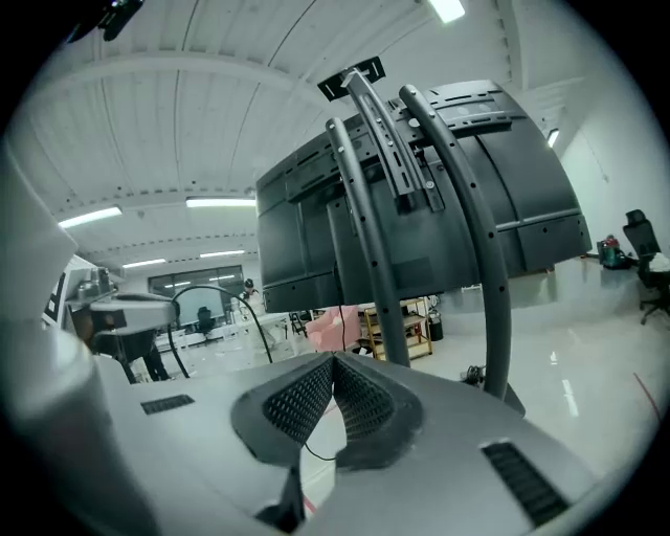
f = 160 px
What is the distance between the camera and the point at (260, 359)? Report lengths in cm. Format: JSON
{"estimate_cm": 248.4}
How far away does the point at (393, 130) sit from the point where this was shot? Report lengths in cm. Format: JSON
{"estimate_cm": 29.4}
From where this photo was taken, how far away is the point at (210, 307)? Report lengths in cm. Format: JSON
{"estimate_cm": 439.2}
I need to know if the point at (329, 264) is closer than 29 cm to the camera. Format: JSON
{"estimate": false}
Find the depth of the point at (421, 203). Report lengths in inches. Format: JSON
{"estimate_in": 12.9}
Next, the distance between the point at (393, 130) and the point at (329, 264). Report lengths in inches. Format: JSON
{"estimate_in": 15.7}
